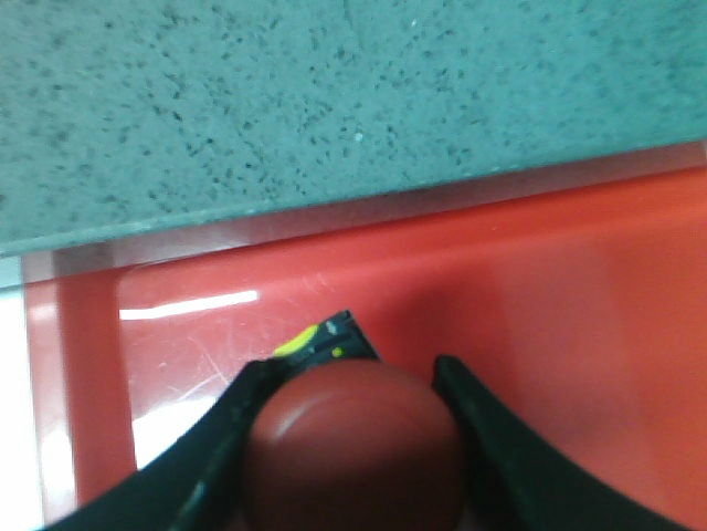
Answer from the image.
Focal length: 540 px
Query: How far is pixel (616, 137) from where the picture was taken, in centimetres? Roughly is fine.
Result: about 16 cm
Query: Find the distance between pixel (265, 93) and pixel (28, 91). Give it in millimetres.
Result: about 65 mm
